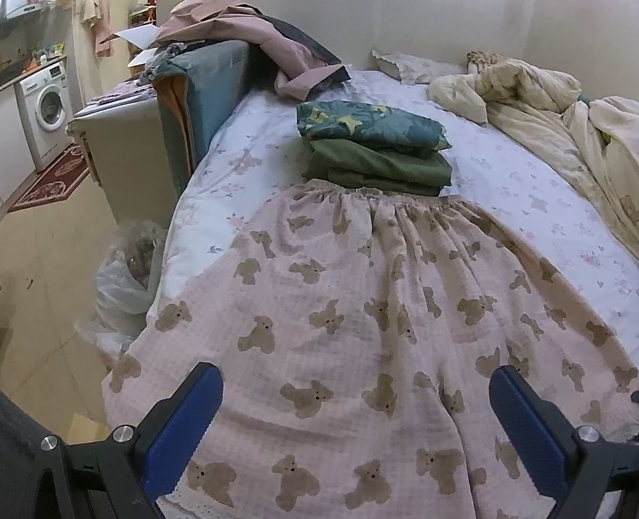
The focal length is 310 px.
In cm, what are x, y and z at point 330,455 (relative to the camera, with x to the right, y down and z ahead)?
(0.5, 15.9, 21.9)

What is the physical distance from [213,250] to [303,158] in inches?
11.11

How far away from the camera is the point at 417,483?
0.192 meters

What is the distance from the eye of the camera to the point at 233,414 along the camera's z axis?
0.768 feet

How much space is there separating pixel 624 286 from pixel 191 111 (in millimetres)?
848

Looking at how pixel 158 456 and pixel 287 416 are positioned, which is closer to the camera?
pixel 158 456

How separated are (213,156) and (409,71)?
1105 millimetres

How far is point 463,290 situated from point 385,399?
0.169 m

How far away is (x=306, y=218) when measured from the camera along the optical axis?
437 mm

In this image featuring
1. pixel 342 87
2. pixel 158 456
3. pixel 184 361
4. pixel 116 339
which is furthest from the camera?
pixel 342 87

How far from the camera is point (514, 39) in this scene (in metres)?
1.215

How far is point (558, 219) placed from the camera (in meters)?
0.503

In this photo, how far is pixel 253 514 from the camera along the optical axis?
0.569ft

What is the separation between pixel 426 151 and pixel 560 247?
0.309 meters

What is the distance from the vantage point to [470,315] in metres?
0.318

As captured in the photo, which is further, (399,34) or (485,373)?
(399,34)

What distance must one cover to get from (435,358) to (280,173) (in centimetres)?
40.1

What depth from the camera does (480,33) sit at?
1.235 meters

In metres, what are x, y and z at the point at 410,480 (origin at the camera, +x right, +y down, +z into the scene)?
(0.068, 0.175, 0.195)

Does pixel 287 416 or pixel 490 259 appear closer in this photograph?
pixel 287 416

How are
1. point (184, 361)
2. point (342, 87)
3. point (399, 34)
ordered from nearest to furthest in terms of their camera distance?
point (184, 361) < point (342, 87) < point (399, 34)

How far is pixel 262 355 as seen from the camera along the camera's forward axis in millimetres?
279

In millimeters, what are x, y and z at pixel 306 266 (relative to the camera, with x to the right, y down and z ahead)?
(-15, 8, 372)
